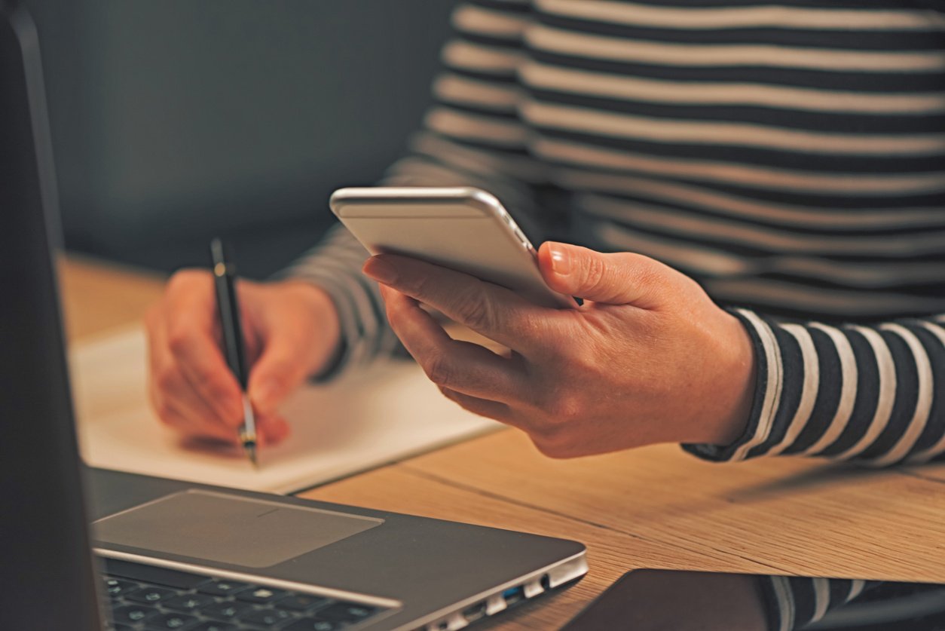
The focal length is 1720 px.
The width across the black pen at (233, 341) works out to one centimetre.
